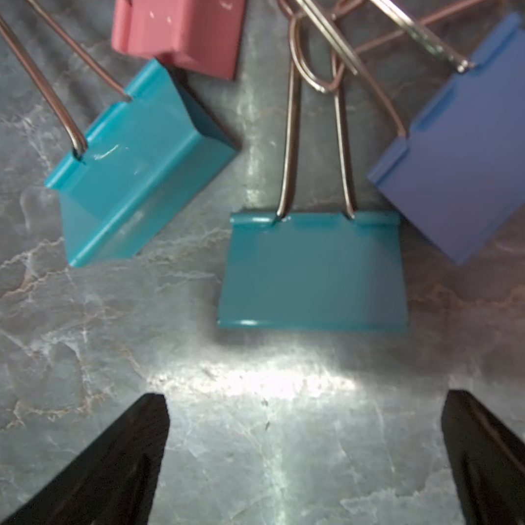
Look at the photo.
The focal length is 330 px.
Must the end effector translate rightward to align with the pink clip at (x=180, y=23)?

no

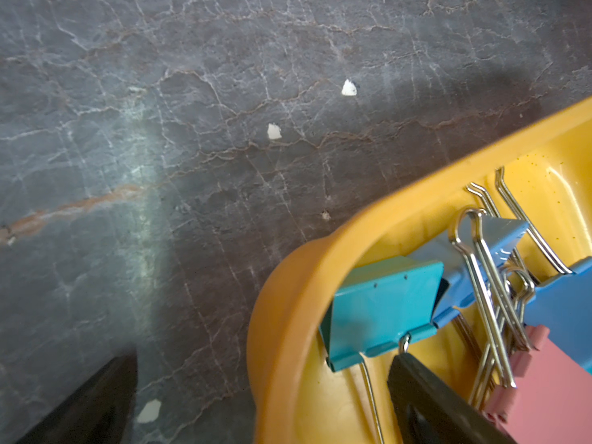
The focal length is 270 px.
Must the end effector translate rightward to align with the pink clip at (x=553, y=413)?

yes

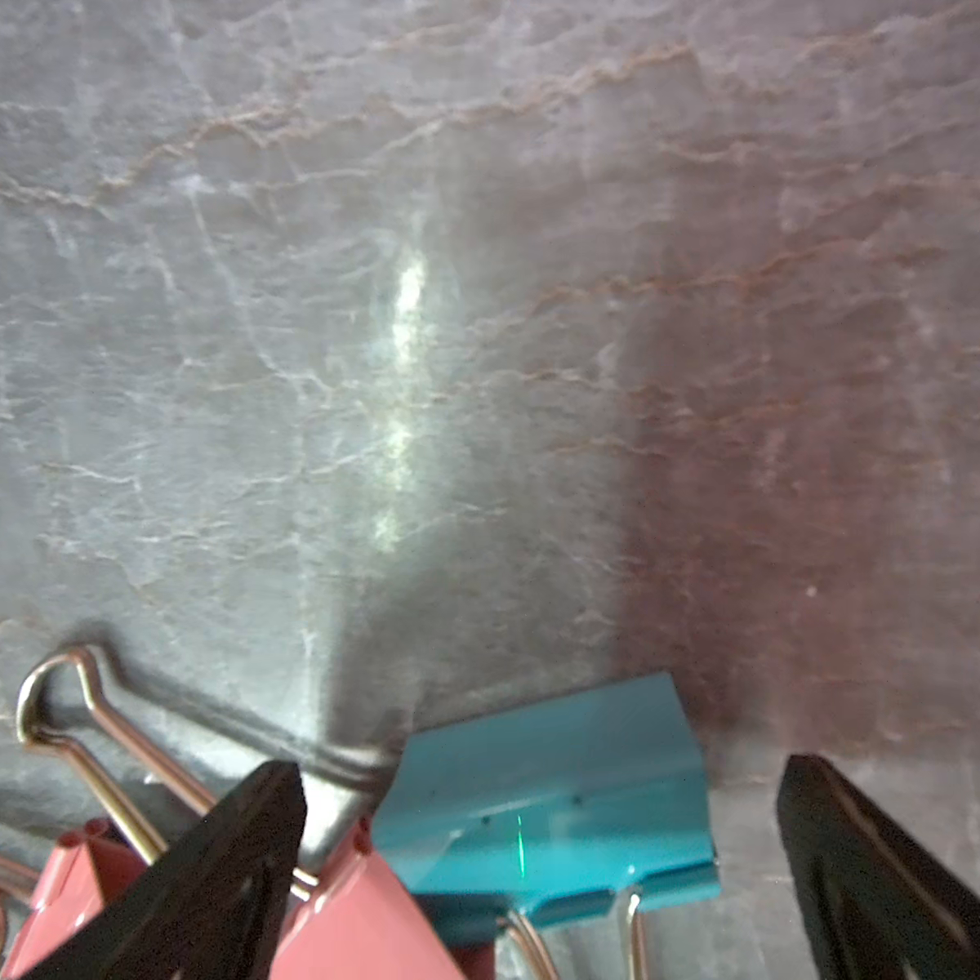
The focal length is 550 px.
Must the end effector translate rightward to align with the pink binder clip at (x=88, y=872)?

no

